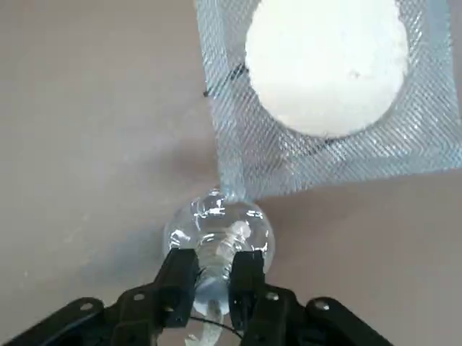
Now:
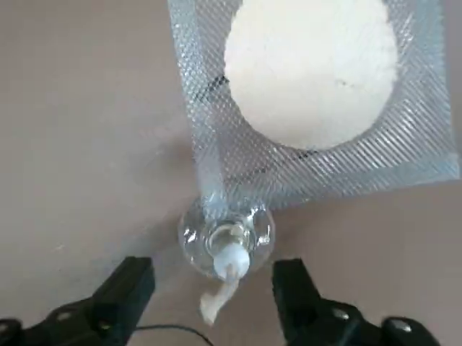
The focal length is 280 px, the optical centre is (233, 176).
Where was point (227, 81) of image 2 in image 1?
[248, 70]
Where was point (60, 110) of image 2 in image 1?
[74, 105]
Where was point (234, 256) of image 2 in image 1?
moved
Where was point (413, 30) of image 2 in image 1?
[422, 26]
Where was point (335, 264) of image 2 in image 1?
[340, 261]
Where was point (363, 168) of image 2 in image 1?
[375, 156]
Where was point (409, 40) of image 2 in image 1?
[419, 35]
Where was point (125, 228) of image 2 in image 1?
[134, 222]
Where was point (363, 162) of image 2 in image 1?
[375, 150]
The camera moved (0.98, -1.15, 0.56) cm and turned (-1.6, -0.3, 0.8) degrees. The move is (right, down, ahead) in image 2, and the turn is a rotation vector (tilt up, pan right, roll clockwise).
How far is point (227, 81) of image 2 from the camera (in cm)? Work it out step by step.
In image 1: (248, 70)
Lens distortion: small
Without the rotation = (248, 70) rotated by (1.6, 0.3, -0.8) degrees = (248, 61)
Shift in x = 248 − 227 = 21 px
Pixels from centre = 248 − 233 = 15 px
Depth = (focal length × move right − pixels from centre × move ahead) ÷ shift = (280 × 0.98 − 15 × 0.56) ÷ 21 = (274.4 − 8.4) ÷ 21 = 266 ÷ 21 = 12.7 cm
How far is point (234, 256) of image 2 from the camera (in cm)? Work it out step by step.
In image 1: it moved, so can't triangulate
Estimated depth ≈ 17.2 cm
